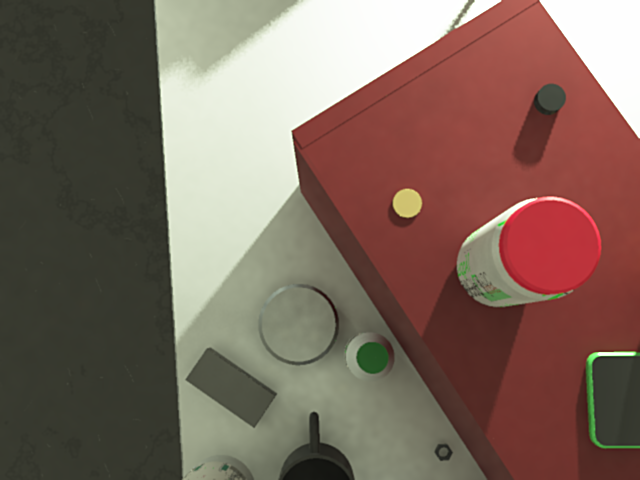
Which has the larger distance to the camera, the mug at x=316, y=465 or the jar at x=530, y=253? mug
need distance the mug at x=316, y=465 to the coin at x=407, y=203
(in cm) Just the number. 32.8
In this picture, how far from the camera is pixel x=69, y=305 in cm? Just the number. 145.3
